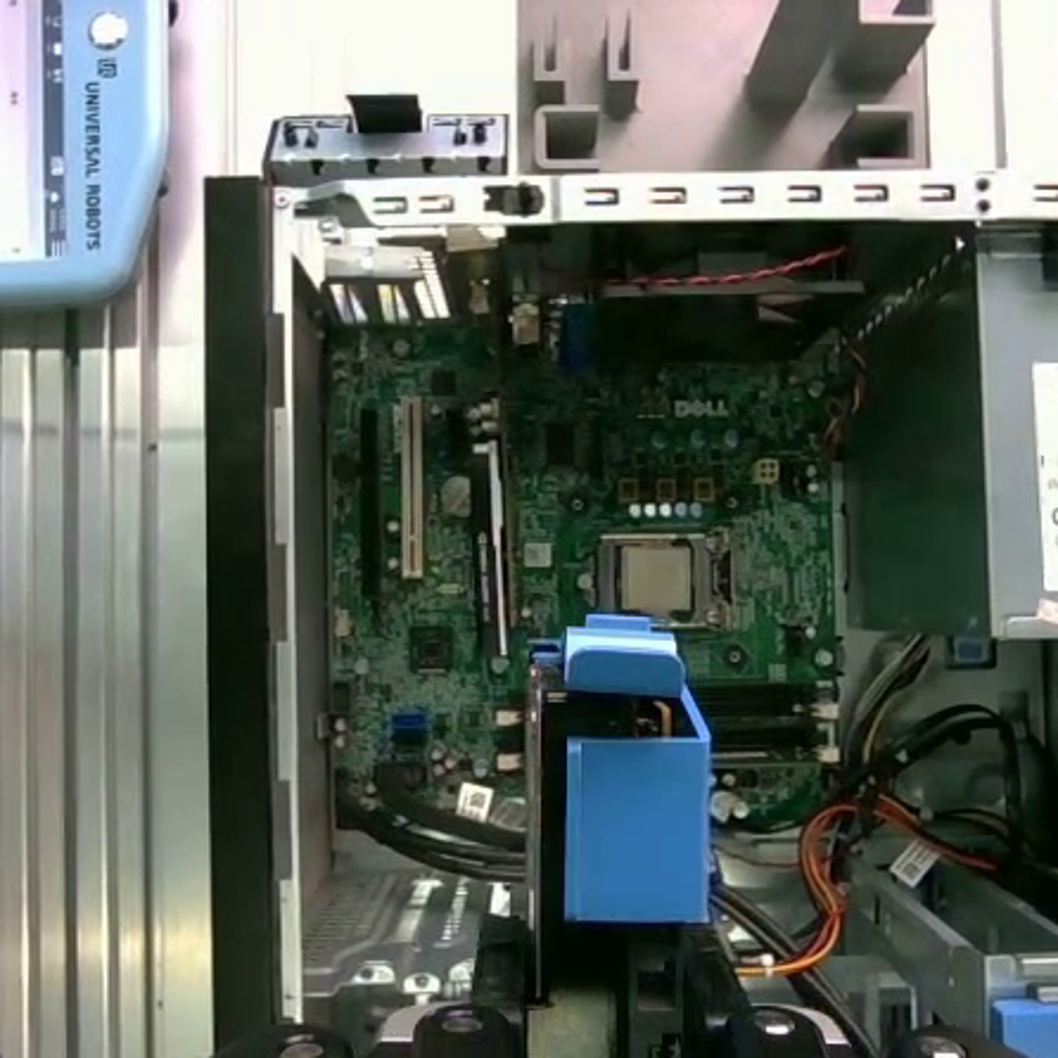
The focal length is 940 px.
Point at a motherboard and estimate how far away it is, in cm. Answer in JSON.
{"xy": [492, 534], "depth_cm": 38.5}
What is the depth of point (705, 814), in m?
0.129
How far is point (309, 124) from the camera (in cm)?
35.0
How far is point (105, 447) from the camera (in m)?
0.471
